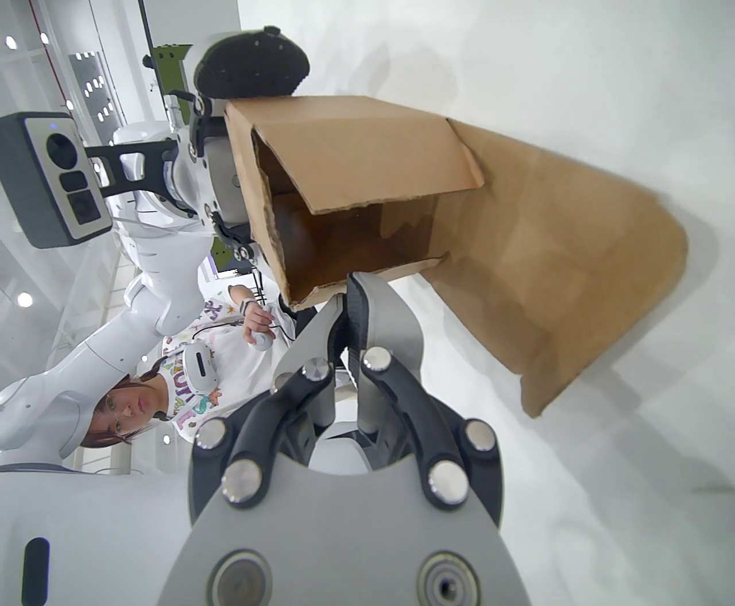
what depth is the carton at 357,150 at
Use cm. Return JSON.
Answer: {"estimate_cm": 9.3}
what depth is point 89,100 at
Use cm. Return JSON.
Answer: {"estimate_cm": 460.5}
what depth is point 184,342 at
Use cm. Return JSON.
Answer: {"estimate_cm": 82.2}
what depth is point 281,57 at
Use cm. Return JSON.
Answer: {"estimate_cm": 12.9}
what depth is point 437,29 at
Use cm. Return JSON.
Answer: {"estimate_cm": 9.6}
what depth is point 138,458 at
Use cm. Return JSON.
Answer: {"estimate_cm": 394.8}
